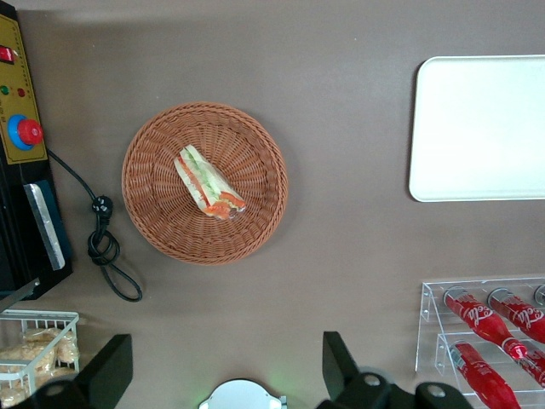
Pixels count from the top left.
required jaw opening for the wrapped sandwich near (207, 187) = 6.4 cm
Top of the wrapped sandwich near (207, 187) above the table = 10.0 cm
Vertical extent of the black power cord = 4.9 cm
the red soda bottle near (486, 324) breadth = 4.9 cm
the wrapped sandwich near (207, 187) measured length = 14.7 cm
